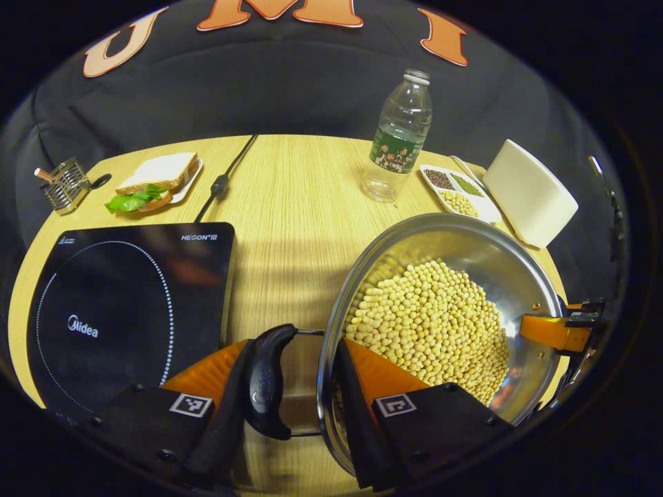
**Estimate the camera's range to the induction cooktop seen at (127, 304). In cm, please. Say it as you would aloud.**
eleven centimetres

**As seen in the photo, which lies farther from the camera: the wooden table seen at (293, 206) or the surface at (141, 354)?**
the wooden table seen at (293, 206)

**Which is farther out, the surface at (140, 145) or the surface at (360, 264)?**
the surface at (140, 145)

**Which sits closer to the camera, the surface at (203, 330) or the surface at (271, 138), in this frame?**
the surface at (203, 330)

**Compute the depth of the surface at (394, 365) in camera coordinates. In cm, please. Say it as you would aloud.**
ten centimetres

